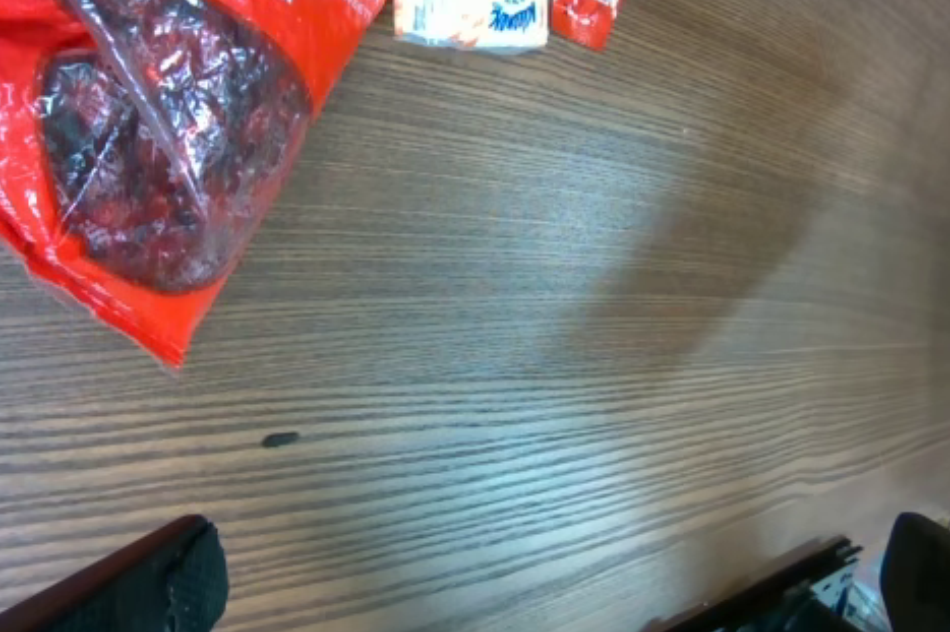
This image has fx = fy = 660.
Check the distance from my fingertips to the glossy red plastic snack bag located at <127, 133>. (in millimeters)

131

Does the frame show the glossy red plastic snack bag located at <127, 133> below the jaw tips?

no

